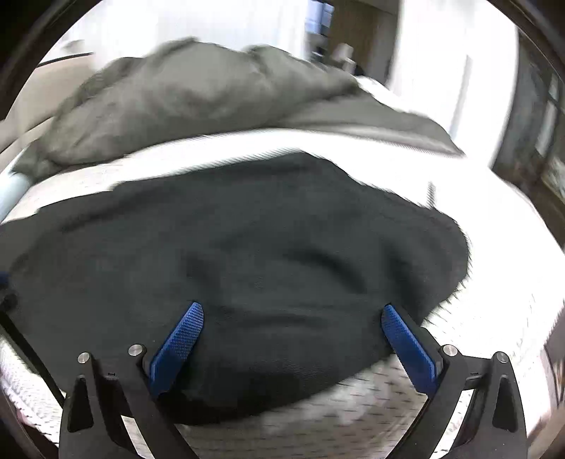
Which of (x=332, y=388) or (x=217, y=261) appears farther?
(x=217, y=261)

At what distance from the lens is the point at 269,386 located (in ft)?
0.290

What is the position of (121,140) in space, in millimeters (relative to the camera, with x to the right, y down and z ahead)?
(-420, -252, 371)

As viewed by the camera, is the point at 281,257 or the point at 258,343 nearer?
the point at 258,343

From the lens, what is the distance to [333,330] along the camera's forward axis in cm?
10.7

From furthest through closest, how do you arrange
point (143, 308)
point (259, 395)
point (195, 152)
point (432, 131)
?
1. point (432, 131)
2. point (195, 152)
3. point (143, 308)
4. point (259, 395)

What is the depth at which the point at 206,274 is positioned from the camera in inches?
4.99

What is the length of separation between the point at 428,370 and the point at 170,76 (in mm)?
601

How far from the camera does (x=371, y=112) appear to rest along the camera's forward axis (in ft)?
1.440

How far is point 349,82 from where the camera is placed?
0.509 meters

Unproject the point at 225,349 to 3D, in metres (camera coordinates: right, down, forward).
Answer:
(-0.033, 0.054, 0.097)

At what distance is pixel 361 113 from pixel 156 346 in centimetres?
55.0

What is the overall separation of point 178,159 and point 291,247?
292mm

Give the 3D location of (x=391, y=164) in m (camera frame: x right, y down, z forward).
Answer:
(0.159, -0.125, 0.309)

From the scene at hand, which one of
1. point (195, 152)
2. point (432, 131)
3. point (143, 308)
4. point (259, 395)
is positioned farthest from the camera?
point (432, 131)

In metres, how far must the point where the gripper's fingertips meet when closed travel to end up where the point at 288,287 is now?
0.012

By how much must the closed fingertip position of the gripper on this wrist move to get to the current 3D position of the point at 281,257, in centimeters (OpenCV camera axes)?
(-0.8, -2.7, 0.9)

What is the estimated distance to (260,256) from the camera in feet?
0.452

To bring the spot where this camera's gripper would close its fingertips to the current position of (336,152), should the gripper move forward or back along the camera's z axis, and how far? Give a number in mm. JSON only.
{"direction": "forward", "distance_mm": 198}

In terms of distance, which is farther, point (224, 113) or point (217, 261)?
point (224, 113)

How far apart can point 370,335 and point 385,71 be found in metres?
4.223

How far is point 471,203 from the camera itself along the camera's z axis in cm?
24.0

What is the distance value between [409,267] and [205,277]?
0.131 meters

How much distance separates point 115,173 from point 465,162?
0.770 meters

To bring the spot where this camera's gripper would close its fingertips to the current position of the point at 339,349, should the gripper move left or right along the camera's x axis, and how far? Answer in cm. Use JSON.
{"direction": "right", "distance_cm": 2.3}

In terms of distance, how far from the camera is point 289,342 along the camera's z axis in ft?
0.332

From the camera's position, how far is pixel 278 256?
0.453ft
